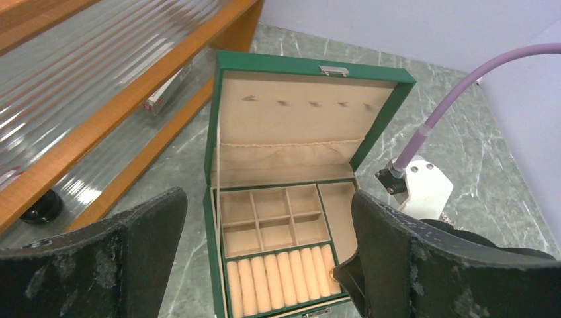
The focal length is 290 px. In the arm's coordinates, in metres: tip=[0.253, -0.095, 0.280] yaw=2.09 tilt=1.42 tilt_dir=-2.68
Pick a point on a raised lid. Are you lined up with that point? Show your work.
Raised lid: pixel (291, 126)
Spot straight below the gripper: (206, 271)
Offset right in the picture ≈ 0.068 m
Offset up in the picture ≈ 0.155 m
Picture right, in the arm's axes = (cos(yaw), sin(yaw)) = (cos(2.09), sin(2.09)) = (-0.496, 0.868)
Picture up, in the arm's axes = (-sin(yaw), cos(yaw)) = (-0.868, -0.496)
Move = offset right * picture right + offset up * picture up = 0.068 * (-0.496, 0.868) + 0.155 * (-0.868, -0.496) = (-0.168, -0.018) m
New position = tip + move = (0.253, -0.095) + (-0.168, -0.018) = (0.085, -0.113) m
Distance to move = sqrt((-0.168)^2 + (-0.018)^2) = 0.169 m
Lined up (within 0.02 m)? 0.169 >= 0.02, so no
